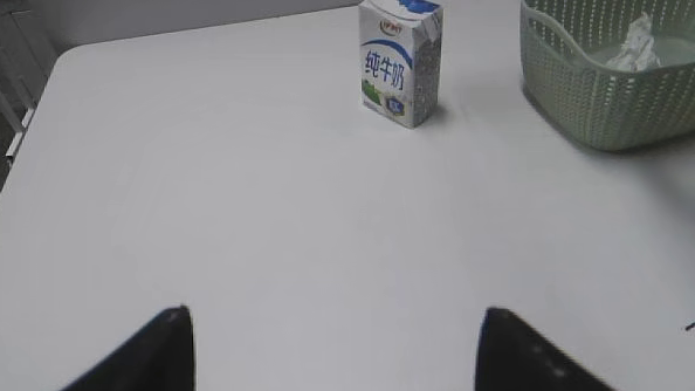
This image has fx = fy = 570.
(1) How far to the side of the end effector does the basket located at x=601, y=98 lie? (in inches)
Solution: Should be 7.7 in to the right.
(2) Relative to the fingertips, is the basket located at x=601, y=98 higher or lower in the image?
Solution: The basket located at x=601, y=98 is higher in the image.
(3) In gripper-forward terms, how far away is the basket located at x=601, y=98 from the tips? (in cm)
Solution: Roughly 31.2 cm.
